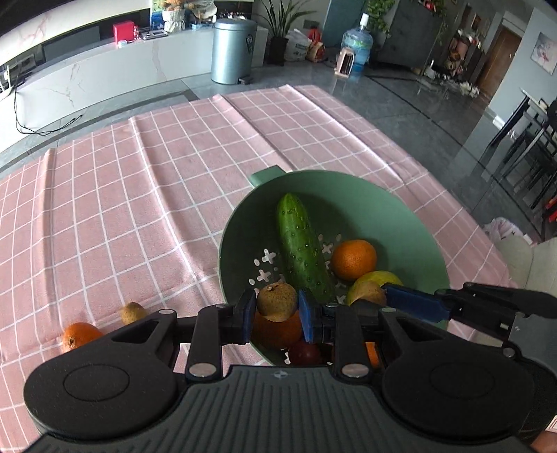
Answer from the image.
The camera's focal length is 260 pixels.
| closest between the green bowl located at (366, 195) and the brown longan located at (277, 300) | The brown longan. |
| the point at (232, 424) camera distance | 0.041m. |
| foreground pick, the point at (325, 11) vs the point at (118, 56) | The point at (118, 56). |
| the point at (408, 117) z-depth | 1.572m. |
| the point at (491, 289) z-depth | 0.132m. |
| estimated depth of the point at (300, 62) | 1.818m. |
| the point at (83, 298) depth estimate | 0.201m. |
| real distance the point at (118, 56) to the point at (83, 298) | 1.465m. |
